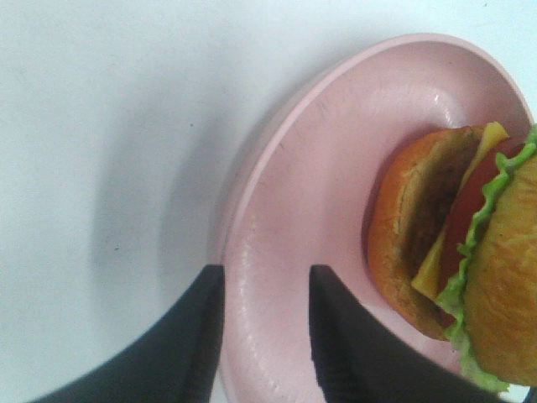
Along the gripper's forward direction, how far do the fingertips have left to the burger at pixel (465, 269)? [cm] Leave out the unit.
2.8

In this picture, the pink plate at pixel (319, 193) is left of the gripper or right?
right

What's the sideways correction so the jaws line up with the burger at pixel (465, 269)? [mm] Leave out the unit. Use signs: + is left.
-71

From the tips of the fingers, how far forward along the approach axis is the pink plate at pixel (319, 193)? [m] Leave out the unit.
0.070

